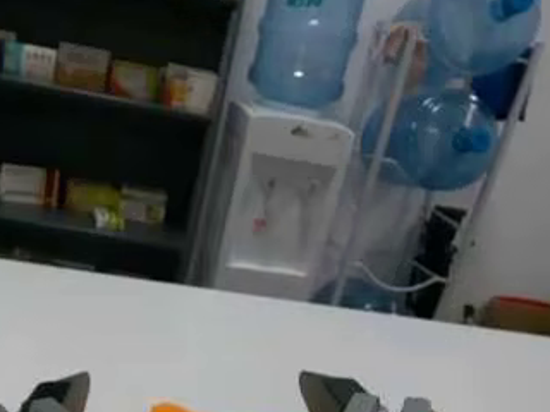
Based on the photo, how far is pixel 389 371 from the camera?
0.513 m

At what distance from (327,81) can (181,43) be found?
1.590 ft

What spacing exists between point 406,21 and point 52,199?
114.4 cm

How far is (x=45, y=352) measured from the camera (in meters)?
0.398

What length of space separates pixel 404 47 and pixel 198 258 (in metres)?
0.829

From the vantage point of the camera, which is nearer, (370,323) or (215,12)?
(370,323)

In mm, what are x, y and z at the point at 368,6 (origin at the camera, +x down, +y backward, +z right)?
(-606, -1847, 273)

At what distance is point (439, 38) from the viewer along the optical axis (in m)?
1.575

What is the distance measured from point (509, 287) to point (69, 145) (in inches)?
66.61

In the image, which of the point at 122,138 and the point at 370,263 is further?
the point at 370,263

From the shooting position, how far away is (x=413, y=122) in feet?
5.387

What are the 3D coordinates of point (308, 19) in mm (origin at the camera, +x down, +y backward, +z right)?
(-470, -1509, 76)

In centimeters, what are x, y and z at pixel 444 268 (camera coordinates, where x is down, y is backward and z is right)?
(20.4, -190.9, 52.8)

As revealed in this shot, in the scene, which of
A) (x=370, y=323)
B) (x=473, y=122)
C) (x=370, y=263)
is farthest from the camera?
(x=370, y=263)

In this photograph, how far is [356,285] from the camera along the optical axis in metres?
1.904

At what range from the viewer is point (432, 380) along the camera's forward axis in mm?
520

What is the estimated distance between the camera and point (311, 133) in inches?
59.93

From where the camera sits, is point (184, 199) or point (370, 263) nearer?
point (184, 199)

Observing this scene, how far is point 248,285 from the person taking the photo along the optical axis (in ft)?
5.324

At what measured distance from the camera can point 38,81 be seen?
147.5 centimetres

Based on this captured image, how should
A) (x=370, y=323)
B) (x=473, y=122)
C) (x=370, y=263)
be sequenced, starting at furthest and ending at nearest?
1. (x=370, y=263)
2. (x=473, y=122)
3. (x=370, y=323)

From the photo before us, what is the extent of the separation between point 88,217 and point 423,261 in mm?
1142

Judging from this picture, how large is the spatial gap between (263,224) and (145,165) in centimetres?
48.1
